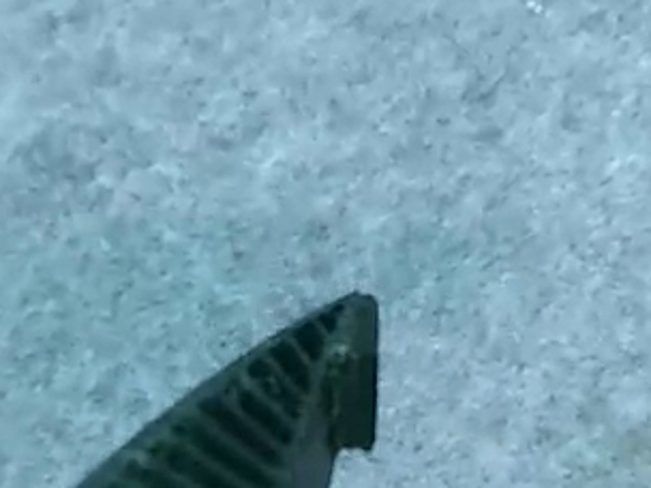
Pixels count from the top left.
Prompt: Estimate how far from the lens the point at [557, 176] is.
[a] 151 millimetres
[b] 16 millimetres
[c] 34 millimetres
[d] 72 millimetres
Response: a

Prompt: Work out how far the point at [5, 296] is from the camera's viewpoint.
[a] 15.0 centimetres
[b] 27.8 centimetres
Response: a

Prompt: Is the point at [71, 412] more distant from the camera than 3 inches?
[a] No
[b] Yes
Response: b

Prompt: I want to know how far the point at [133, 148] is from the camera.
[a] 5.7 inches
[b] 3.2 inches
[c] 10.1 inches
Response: a

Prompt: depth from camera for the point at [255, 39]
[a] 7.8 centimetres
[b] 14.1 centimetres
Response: b

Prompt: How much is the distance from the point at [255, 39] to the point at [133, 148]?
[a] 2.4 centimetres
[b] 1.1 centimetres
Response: a

